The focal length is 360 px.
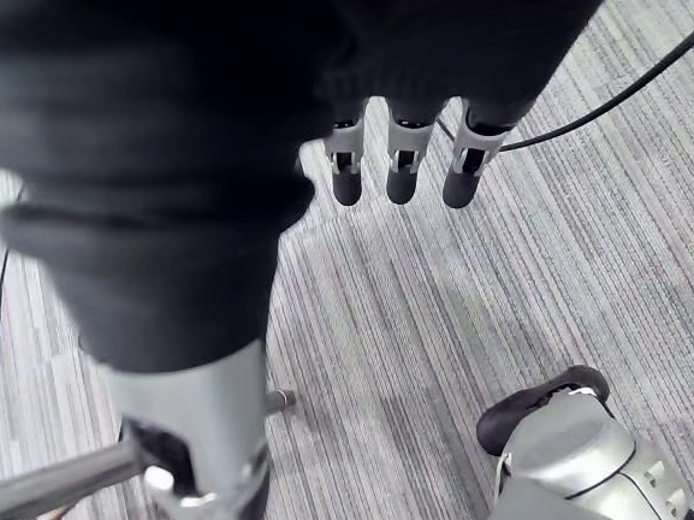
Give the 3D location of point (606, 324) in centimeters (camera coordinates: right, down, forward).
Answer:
(37.5, 9.3, 52.7)

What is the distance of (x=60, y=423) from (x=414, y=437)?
767mm

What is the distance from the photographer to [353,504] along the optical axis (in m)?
0.575

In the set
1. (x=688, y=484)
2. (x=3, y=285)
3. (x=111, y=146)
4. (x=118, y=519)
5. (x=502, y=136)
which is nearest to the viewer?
(x=111, y=146)

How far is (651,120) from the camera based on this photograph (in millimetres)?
554

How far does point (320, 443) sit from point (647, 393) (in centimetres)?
48.9

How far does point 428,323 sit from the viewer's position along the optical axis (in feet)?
1.931

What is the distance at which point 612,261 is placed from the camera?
1.768 feet

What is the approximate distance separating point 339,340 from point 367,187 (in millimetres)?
274

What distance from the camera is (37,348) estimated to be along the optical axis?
832 mm

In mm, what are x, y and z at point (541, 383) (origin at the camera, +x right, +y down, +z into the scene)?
(287, 182, 534)

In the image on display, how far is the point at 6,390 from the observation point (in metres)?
0.845

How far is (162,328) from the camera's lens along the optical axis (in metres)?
0.065

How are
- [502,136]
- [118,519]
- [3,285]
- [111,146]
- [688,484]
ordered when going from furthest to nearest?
[3,285], [118,519], [688,484], [502,136], [111,146]

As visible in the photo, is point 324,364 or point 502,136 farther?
point 324,364

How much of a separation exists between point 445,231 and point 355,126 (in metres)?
0.487

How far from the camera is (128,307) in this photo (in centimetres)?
6.2

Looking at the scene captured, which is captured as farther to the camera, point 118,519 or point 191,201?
point 118,519

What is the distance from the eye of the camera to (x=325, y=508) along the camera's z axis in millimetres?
585

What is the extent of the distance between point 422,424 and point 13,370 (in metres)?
0.960

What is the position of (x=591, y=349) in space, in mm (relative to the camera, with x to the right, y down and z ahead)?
(352, 130, 525)

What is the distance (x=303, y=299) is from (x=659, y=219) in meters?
0.560
